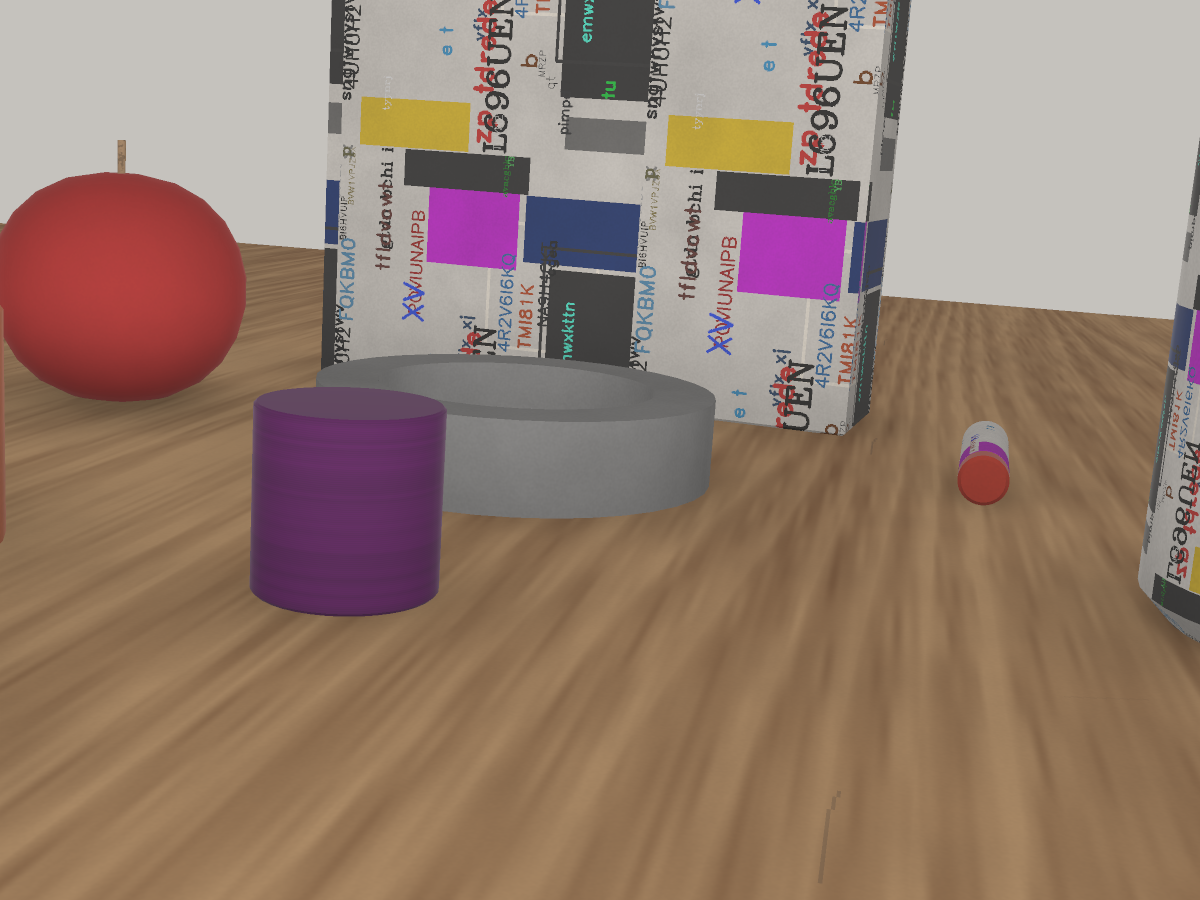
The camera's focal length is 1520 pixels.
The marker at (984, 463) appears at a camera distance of 16.3 inches.
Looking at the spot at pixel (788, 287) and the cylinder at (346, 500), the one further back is the spot at pixel (788, 287).
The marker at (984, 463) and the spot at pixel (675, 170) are 6.2 inches apart.
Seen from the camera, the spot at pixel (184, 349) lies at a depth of 18.1 inches.
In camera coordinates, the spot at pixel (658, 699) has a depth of 10.0 inches.
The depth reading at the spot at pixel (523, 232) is 20.9 inches.
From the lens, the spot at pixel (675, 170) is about 20.0 inches away.
